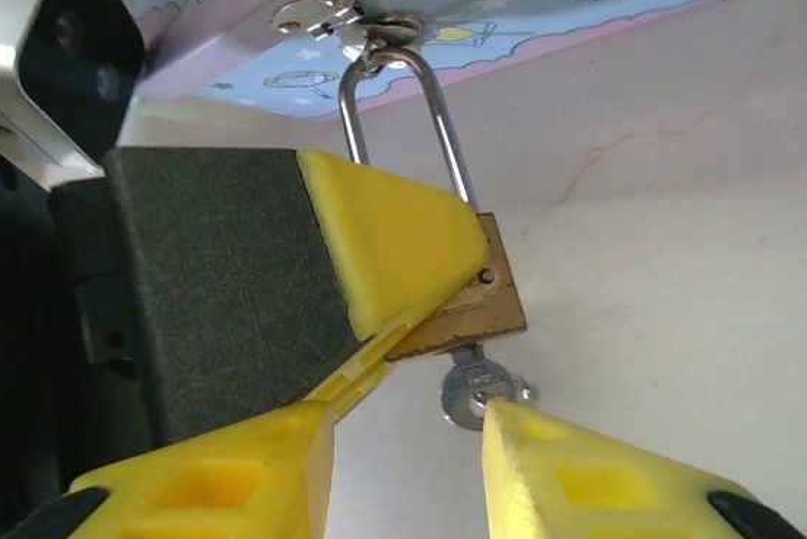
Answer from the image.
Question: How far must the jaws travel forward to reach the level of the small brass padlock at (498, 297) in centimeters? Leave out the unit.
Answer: 2.6

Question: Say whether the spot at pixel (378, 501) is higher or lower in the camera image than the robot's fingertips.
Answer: lower

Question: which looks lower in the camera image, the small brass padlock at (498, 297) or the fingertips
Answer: the fingertips

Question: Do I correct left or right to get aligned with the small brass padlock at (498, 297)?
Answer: right

